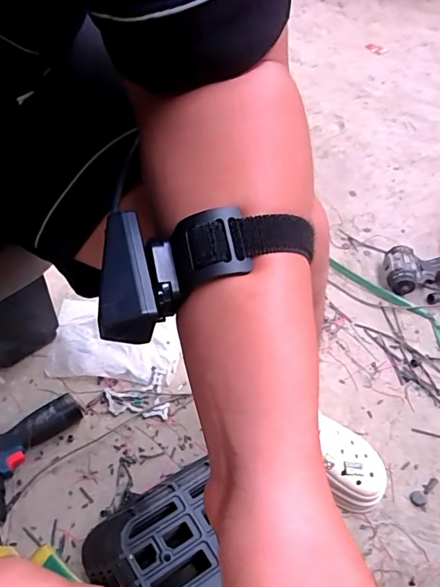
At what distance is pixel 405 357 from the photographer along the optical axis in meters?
0.933

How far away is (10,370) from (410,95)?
1.480 metres

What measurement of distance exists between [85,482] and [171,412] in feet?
0.634

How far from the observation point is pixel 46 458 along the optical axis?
70.0 centimetres

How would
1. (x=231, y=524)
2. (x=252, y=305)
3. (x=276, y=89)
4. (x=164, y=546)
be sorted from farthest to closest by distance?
(x=164, y=546) > (x=276, y=89) > (x=252, y=305) > (x=231, y=524)

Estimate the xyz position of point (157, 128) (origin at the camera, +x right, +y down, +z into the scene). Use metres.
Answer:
(-0.038, -0.091, 0.277)

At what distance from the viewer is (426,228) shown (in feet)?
3.941

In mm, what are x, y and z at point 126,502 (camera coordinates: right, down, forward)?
(-152, 339, 657)

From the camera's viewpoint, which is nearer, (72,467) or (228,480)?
(228,480)

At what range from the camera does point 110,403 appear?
30.69 inches

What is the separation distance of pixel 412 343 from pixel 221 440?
85.5cm

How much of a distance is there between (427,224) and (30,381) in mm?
1026

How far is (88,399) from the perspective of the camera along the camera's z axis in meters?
0.782

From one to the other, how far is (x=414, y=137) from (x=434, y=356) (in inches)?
30.71

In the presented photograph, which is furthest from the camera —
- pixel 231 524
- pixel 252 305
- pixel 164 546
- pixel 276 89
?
pixel 164 546

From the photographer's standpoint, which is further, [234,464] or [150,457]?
[150,457]

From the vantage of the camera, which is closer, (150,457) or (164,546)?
(164,546)

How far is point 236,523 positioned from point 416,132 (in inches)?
60.26

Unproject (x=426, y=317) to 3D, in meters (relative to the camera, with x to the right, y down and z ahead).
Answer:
(0.443, 0.068, 1.008)

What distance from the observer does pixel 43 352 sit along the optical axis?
2.766 feet

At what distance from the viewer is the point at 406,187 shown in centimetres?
129.1

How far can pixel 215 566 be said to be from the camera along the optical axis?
0.434 meters

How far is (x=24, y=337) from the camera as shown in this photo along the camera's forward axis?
778mm
